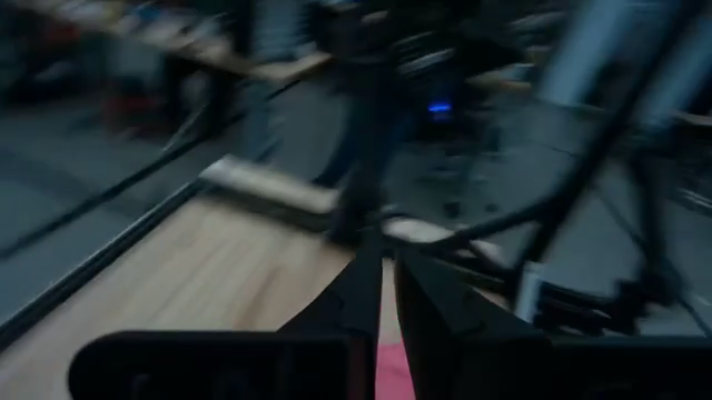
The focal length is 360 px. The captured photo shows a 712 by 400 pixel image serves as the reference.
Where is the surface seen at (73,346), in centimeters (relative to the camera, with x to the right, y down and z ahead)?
(-38.2, 19.1, 47.9)

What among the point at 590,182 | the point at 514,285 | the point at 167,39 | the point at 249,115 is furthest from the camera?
the point at 249,115

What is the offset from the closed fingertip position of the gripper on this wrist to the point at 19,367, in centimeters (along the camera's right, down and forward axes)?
(-43.0, 18.4, 33.4)

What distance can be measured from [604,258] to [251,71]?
9.245 ft

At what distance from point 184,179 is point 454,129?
211.1cm

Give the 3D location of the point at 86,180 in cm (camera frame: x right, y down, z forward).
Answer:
(-172.4, -14.9, 225.9)

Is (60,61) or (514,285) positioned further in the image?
(60,61)

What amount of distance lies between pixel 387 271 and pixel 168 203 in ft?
1.573

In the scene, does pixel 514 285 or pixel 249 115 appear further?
pixel 249 115

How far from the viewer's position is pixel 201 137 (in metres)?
3.076

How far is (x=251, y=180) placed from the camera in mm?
916

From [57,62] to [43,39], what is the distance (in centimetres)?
19.0

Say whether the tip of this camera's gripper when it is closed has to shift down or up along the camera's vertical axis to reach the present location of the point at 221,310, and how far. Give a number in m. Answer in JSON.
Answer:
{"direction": "down", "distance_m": 0.154}

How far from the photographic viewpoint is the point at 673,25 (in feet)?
1.585

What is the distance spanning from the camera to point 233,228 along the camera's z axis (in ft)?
2.468

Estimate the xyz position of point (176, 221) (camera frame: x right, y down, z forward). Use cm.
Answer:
(-36.9, 3.6, 72.7)

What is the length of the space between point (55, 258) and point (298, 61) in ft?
5.914

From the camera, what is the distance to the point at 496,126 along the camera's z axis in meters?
2.698

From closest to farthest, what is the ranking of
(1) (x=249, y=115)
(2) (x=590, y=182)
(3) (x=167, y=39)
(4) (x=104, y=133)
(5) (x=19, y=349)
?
(5) (x=19, y=349) → (2) (x=590, y=182) → (3) (x=167, y=39) → (4) (x=104, y=133) → (1) (x=249, y=115)

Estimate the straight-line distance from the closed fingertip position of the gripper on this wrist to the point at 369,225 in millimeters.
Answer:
657

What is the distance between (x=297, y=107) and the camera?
13.132 ft

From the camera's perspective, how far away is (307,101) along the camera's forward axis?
13.890 ft

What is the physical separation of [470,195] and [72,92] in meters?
3.598

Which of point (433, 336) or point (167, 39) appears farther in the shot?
point (167, 39)

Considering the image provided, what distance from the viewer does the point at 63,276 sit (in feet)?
1.804

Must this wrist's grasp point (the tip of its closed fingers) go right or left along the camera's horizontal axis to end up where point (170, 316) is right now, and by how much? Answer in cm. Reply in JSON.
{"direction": "left", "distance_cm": 29.8}

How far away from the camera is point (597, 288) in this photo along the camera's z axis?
2.358 m
